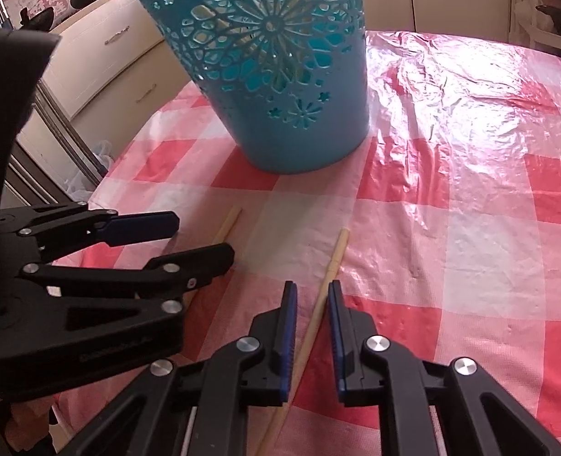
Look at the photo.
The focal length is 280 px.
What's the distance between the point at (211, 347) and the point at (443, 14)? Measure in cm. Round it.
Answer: Approximately 120 centimeters.
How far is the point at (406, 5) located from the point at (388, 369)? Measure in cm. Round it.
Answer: Approximately 118 centimeters.
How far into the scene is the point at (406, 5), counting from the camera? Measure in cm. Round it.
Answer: Approximately 73 centimeters.
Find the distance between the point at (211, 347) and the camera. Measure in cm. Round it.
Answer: Approximately 14 centimeters.
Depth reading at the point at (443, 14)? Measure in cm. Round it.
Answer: Approximately 69 centimeters.
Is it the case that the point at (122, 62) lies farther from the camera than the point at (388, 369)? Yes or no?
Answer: Yes.
